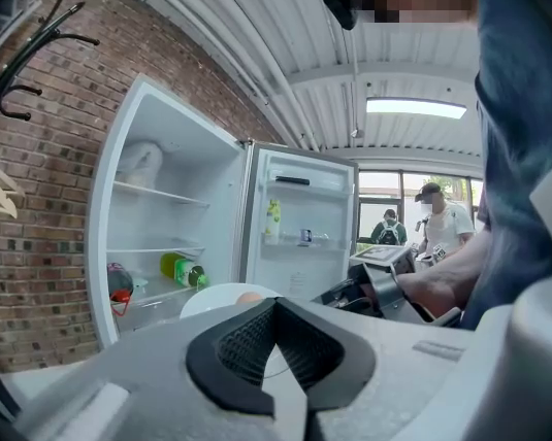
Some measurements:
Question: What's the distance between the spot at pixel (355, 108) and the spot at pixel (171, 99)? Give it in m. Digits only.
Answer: 2.353

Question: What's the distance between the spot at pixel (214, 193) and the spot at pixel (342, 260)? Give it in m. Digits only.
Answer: 0.631

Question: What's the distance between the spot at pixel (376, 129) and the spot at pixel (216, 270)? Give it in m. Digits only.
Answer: 2.976

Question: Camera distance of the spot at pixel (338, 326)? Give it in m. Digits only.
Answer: 0.066

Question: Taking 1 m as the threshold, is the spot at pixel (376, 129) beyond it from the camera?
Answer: Yes

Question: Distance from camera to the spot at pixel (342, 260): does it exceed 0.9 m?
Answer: No

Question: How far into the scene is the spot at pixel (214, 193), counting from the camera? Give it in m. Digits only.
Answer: 0.667

